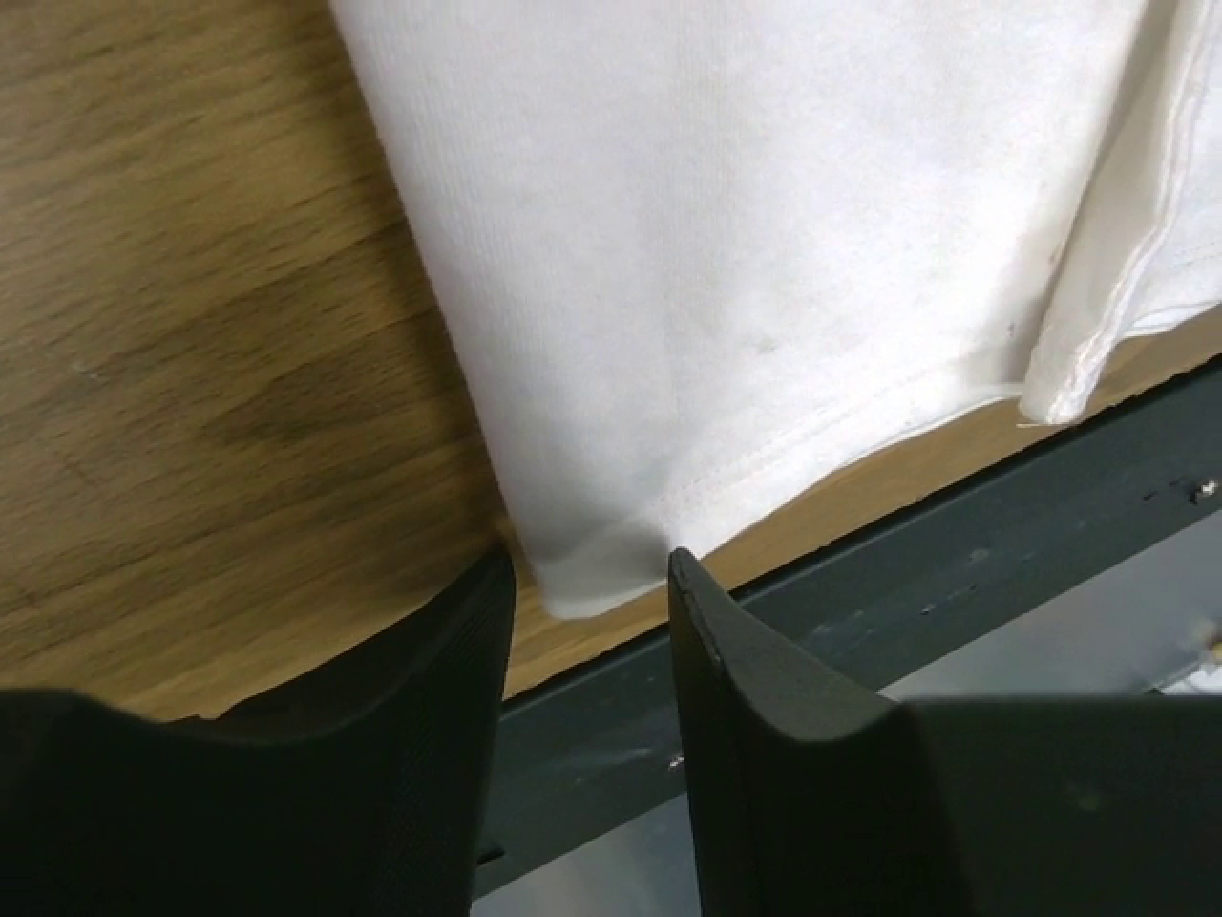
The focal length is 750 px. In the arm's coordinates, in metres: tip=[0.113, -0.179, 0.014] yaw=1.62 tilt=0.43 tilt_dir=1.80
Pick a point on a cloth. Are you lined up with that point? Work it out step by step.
Cloth: pixel (739, 243)
Where the gripper would land: (584, 561)
Offset right in the image ≈ 0.028 m
Offset up in the image ≈ 0.063 m
Image right, in the arm's axes = (cos(yaw), sin(yaw)) = (cos(1.62), sin(1.62)) = (-0.049, 0.999)
Image up, in the arm's axes = (-sin(yaw), cos(yaw)) = (-0.999, -0.049)
Move = offset right * image right + offset up * image up = 0.028 * (-0.049, 0.999) + 0.063 * (-0.999, -0.049) = (-0.064, 0.025) m
Target = tip + move = (0.113, -0.179) + (-0.064, 0.025) = (0.049, -0.154) m
Length of the move = sqrt((-0.064)^2 + 0.025^2) = 0.069 m
Lined up (within 0.02 m)? 0.069 >= 0.02, so no
